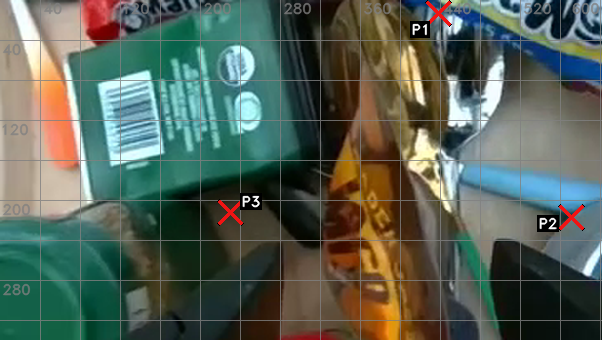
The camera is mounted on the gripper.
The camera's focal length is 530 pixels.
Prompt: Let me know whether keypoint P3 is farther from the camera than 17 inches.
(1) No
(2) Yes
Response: 1

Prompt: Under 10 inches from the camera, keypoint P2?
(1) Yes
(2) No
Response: 1

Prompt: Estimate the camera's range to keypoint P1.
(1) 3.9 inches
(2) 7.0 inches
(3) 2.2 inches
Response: 2

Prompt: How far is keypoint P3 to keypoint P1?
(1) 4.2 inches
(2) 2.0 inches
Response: 1

